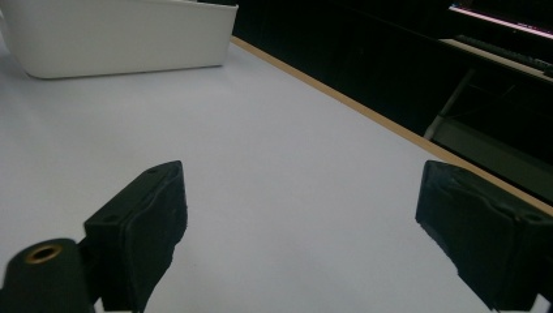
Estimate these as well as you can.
What depth would a depth sensor at the camera report for the bin at pixel 118,33? Answer: 0.323 m
What's the camera-distance offset of point 95,136 beyond point 444,221? Answer: 0.173 m
How much more remote from the camera is point 157,67 than point 174,127? Answer: 0.085 m
How far does the camera sit from point 350,119? Answer: 0.436 m
Which is closer to the camera if you compare point 215,132 and point 518,295? Answer: Point 518,295
How distant is the bin at pixel 118,33 from point 444,221? Answer: 0.370 m
